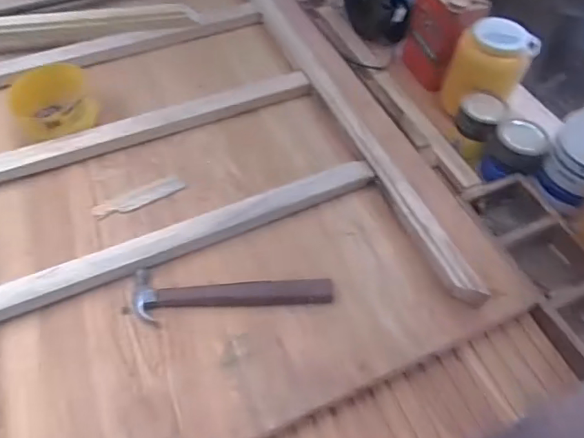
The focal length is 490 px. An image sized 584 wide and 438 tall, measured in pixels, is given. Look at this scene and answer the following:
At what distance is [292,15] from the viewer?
4.054ft

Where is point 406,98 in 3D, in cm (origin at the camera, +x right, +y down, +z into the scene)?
(28.2, -30.0, 119.2)

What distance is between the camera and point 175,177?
0.979 m

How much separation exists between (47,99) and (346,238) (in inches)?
27.56

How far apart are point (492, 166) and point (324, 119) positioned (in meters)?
0.399

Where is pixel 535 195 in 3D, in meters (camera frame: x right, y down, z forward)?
(0.511, -0.052, 1.029)

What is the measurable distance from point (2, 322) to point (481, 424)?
773 millimetres

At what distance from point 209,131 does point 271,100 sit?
0.155 meters

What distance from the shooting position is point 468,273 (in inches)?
32.28

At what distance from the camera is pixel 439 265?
849 millimetres

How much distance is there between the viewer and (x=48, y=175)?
0.979m

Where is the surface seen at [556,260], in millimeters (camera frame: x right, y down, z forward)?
(553, 85, 1032)

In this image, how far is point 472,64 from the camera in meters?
1.157

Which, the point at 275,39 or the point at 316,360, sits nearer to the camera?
the point at 316,360

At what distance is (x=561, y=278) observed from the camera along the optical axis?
1.028m

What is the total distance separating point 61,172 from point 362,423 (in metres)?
0.739

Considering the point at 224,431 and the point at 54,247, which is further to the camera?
the point at 54,247

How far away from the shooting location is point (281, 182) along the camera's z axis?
3.199ft

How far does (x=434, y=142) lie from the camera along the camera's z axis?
112.5cm

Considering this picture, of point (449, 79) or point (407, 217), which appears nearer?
point (407, 217)

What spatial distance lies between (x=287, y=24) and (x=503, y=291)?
0.802 metres

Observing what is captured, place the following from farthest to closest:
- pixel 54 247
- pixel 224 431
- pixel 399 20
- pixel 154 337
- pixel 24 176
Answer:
pixel 399 20, pixel 24 176, pixel 54 247, pixel 154 337, pixel 224 431

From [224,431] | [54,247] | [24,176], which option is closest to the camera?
[224,431]
